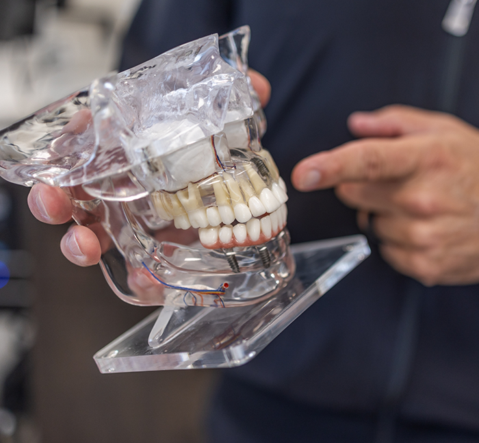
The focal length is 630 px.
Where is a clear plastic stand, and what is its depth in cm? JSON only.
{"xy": [231, 324], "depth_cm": 29.8}
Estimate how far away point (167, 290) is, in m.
0.306
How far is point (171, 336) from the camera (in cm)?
30.1
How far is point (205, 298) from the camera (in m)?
0.304
